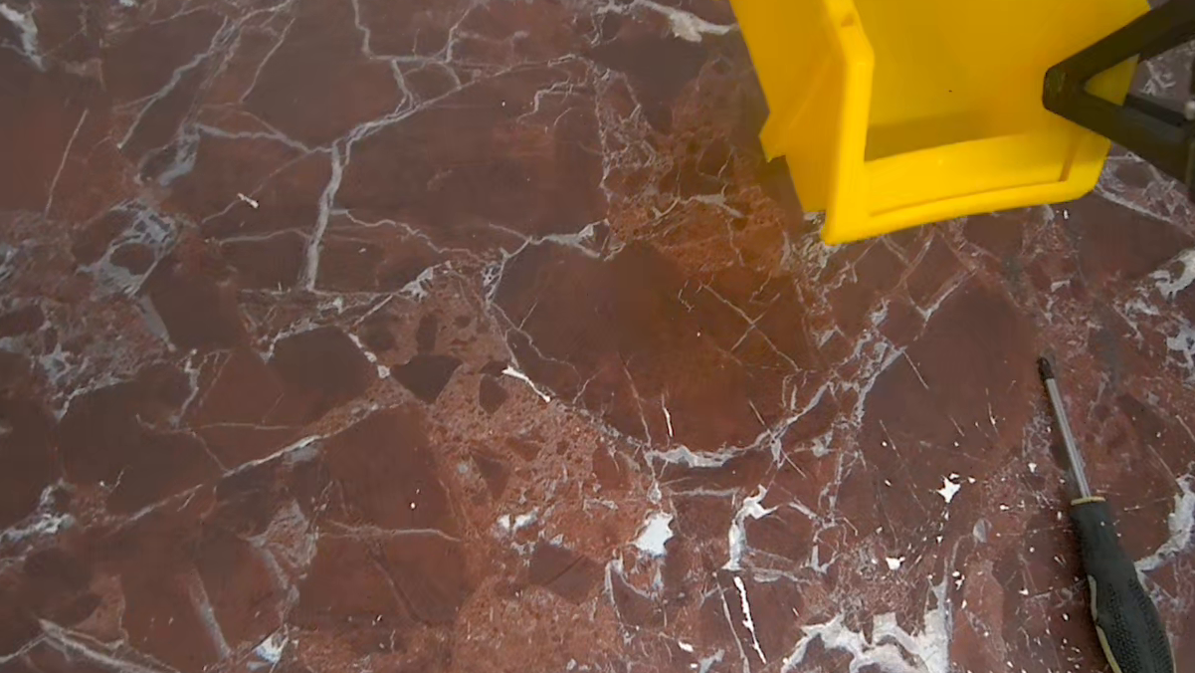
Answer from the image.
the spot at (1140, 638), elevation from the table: 0.9 in
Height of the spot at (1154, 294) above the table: 0.0 in
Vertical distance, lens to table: 12.4 in
